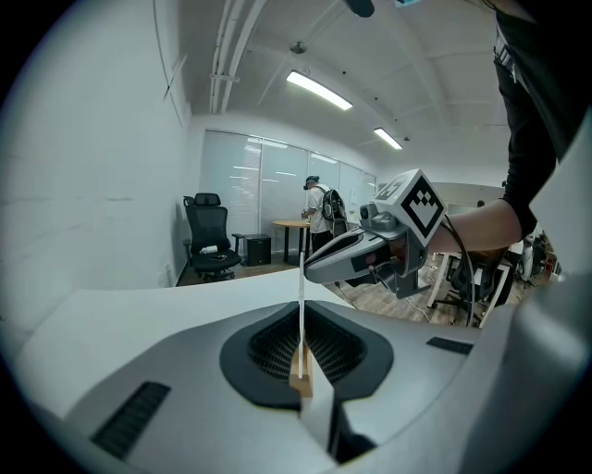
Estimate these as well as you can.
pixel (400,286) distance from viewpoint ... 159 mm.
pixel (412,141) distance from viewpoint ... 3149 mm.
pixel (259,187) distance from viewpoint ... 2468 mm.
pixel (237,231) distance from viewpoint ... 2407 mm.
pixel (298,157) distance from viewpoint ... 2748 mm.
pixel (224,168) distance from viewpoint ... 2080 mm.
